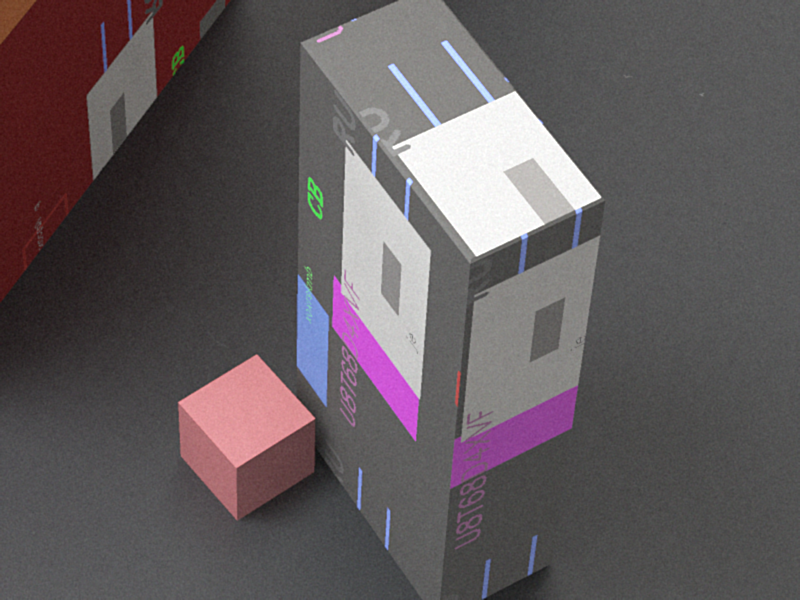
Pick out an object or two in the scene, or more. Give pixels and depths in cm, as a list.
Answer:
- cube [247,437]: 87.6 cm

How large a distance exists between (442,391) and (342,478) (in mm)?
119

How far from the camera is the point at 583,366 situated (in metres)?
0.931

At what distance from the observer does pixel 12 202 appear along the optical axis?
0.913m

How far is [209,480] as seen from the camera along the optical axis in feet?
2.937

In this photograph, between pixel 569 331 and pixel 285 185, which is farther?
pixel 285 185

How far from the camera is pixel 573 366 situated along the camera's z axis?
0.800 m

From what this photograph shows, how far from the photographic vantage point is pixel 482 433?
0.800 meters

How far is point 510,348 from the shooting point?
77.3cm

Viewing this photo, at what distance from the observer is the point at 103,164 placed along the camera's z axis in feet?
3.185

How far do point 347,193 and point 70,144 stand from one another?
0.177 m

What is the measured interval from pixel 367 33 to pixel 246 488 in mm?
172

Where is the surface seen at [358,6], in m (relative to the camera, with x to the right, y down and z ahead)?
(-0.014, -0.102, 1.019)

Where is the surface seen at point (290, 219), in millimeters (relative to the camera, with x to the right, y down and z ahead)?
(-36, -27, 962)

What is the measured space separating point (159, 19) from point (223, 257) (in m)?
0.083

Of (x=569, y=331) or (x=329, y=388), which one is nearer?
(x=569, y=331)

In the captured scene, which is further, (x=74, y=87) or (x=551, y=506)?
(x=74, y=87)

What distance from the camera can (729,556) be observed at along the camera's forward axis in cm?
89.1
